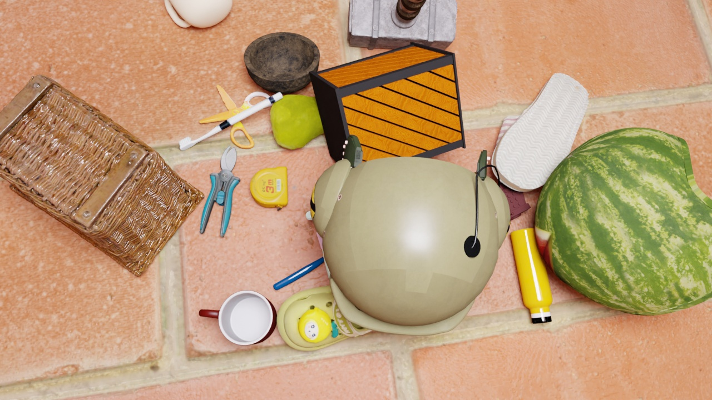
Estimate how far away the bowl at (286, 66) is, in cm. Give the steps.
Edge pixels: (244, 59), (319, 59)
True span across the view ≈ 12.4 cm
Apparent span = 319 - 244 = 75 px
Focal length ≈ 510 px
Depth = focal length × true span / apparent span = 510 × 12.4 / 75 = 84.3 cm
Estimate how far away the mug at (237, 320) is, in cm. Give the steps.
Edge pixels: (198, 314), (276, 314)
True span across the view ≈ 11.0 cm
Apparent span = 276 - 198 = 78 px
Depth = focal length × true span / apparent span = 510 × 11.0 / 78 = 71.9 cm
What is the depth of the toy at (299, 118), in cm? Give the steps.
Edge pixels: (293, 94), (293, 149)
True span across the view ≈ 9.0 cm
Apparent span = 149 - 94 = 55 px
Depth = focal length × true span / apparent span = 510 × 9.0 / 55 = 83.5 cm
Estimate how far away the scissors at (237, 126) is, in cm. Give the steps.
Edge pixels: (258, 91), (241, 148)
True span across the view ≈ 9.9 cm
Apparent span = √((258 - 241)² + (148 - 91)²) = 59 px
Depth = focal length × true span / apparent span = 510 × 9.9 / 59 = 85.6 cm
